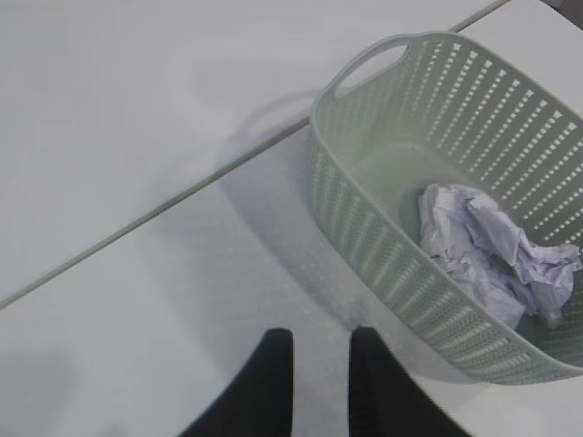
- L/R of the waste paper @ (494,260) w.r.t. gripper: Right
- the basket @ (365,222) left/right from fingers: 2.5 centimetres to the right
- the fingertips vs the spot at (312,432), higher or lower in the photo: Higher
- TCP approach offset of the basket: 15.9 centimetres
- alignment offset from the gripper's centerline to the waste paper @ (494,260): 11.8 centimetres to the right, then 6.9 centimetres down
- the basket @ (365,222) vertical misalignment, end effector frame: 2.1 centimetres down
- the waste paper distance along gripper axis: 21.4 centimetres
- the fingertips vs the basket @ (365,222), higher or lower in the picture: Lower
